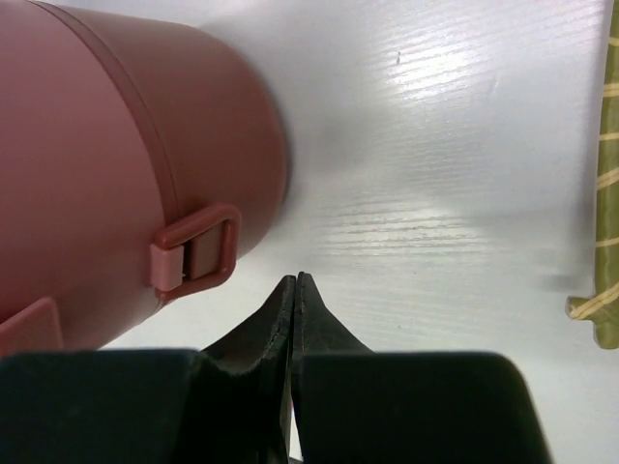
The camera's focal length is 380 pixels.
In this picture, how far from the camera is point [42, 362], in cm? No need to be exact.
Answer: Approx. 3 cm.
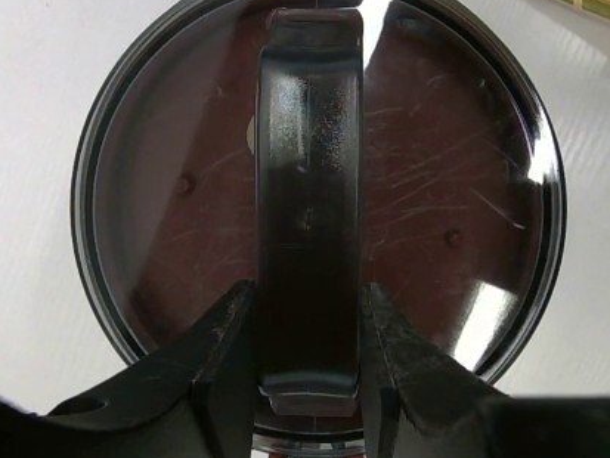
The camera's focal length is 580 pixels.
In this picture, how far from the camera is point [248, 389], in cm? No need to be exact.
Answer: Approx. 11 cm.
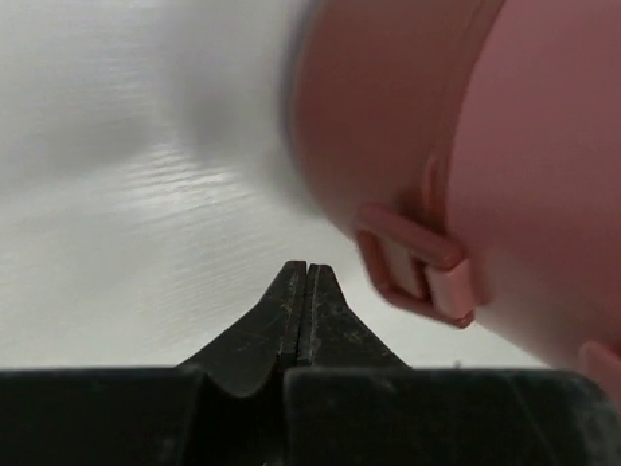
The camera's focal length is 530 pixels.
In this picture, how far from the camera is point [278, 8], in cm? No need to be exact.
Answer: Approx. 19 cm.
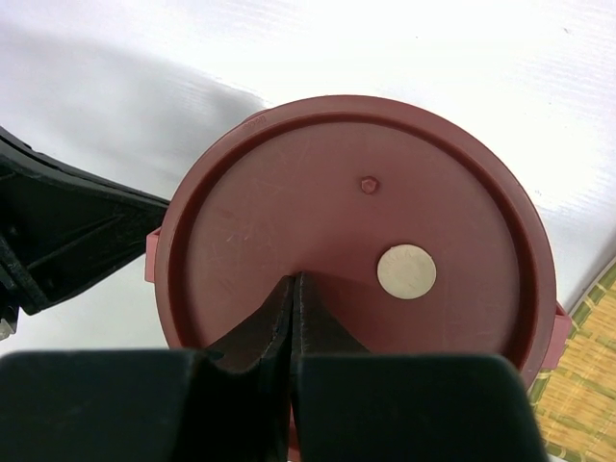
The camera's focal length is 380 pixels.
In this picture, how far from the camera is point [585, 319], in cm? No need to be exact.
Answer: Approx. 27 cm.
